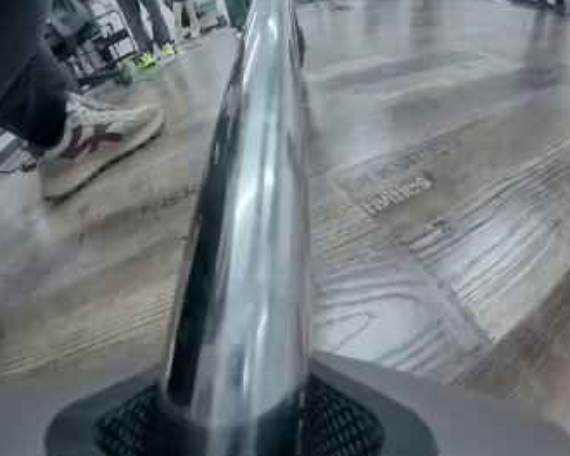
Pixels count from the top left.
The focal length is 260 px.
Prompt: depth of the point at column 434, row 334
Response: 15.0 cm.

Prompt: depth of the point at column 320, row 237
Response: 21.9 cm.

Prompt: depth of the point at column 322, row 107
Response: 40.3 cm.

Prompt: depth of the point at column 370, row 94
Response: 41.4 cm.

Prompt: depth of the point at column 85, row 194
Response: 35.1 cm.

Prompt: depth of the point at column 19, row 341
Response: 17.1 cm.

